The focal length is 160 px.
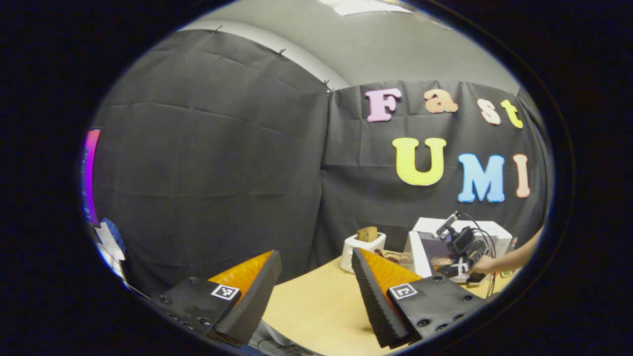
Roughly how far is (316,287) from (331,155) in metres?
0.939

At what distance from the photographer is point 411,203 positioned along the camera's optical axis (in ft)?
2.665

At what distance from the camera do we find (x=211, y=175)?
597mm

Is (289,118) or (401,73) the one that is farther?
(401,73)

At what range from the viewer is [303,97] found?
1.061 meters

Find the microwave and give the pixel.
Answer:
(500,231)

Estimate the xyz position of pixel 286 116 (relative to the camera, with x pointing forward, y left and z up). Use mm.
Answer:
(922, 189, 472)

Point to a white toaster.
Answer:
[362,245]

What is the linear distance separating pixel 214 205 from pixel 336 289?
64.5cm

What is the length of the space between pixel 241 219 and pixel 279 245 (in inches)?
11.55

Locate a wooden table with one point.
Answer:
(316,306)

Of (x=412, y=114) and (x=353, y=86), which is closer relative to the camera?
(x=412, y=114)

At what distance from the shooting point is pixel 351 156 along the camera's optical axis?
105.8 cm

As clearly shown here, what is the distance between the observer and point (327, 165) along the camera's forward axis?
3.711 feet

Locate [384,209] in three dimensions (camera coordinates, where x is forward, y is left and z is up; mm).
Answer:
(887, -421, -194)

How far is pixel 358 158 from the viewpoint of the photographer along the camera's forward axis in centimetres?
103.2

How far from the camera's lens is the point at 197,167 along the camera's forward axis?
1.793 ft

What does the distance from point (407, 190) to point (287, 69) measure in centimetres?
135.2

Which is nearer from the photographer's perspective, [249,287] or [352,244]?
[249,287]

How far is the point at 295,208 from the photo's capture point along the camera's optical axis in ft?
3.047
